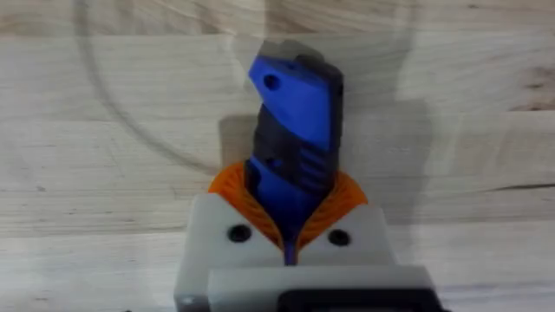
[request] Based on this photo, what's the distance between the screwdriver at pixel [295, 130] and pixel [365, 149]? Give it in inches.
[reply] about 2.2 in
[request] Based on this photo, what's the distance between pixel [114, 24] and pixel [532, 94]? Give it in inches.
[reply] about 9.0 in
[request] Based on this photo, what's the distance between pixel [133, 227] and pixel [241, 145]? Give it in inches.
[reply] about 4.1 in
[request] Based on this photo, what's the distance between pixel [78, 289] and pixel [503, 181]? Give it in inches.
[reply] about 13.1 in
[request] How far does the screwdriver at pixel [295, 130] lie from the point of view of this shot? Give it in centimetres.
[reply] about 16.6 cm
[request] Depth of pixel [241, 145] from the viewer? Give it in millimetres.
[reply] about 191 mm
